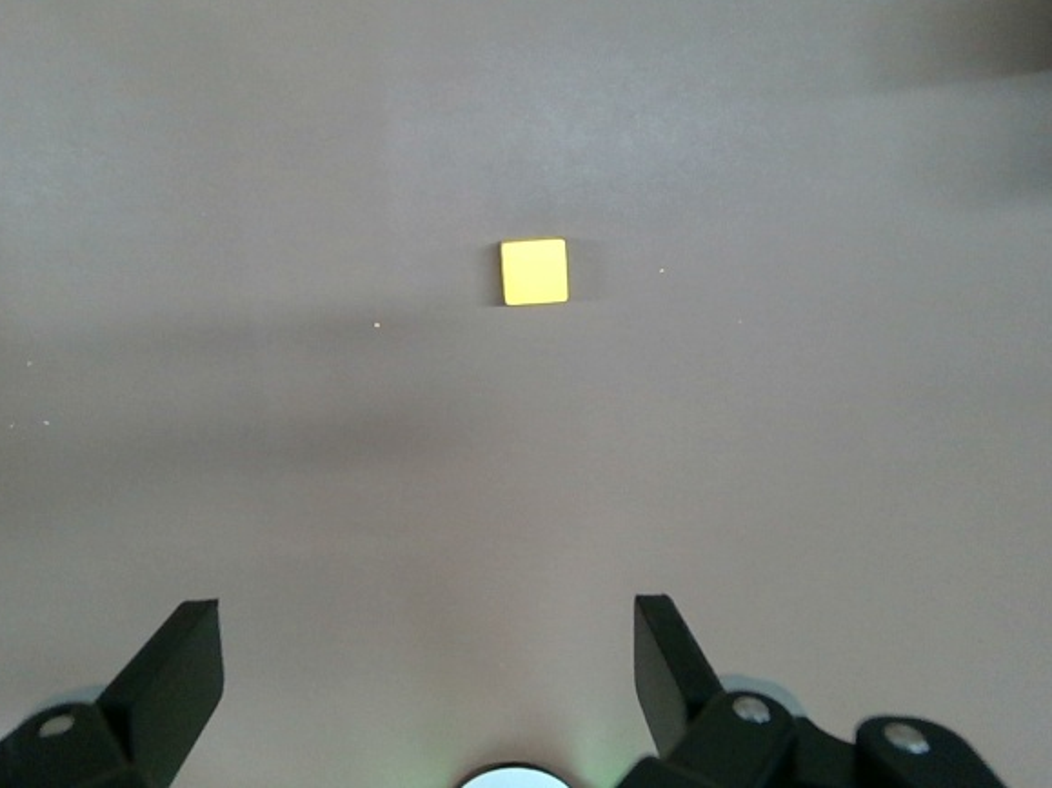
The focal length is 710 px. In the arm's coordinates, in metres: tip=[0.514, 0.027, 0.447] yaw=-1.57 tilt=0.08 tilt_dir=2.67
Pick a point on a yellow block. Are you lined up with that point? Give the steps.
Yellow block: at (533, 262)
Spot straight below the gripper: (477, 325)
Gap right in the image ≈ 0.046 m
Gap up in the image ≈ 0.056 m
Image right, in the arm's axes = (cos(yaw), sin(yaw)) = (cos(-1.57), sin(-1.57)) = (0.001, -1.000)
Image up, in the arm's axes = (-sin(yaw), cos(yaw)) = (1.000, 0.001)
Move = gap right × image right + gap up × image up = 0.046 × (0.001, -1.000) + 0.056 × (1.000, 0.001) = (0.056, -0.046) m
Target = tip + move = (0.514, 0.027) + (0.056, -0.046) = (0.570, -0.019) m
Length of the move = √(0.056² + (-0.046)²) = 0.072 m
Lined up (within 0.02 m)? 0.072 ≥ 0.02, so no
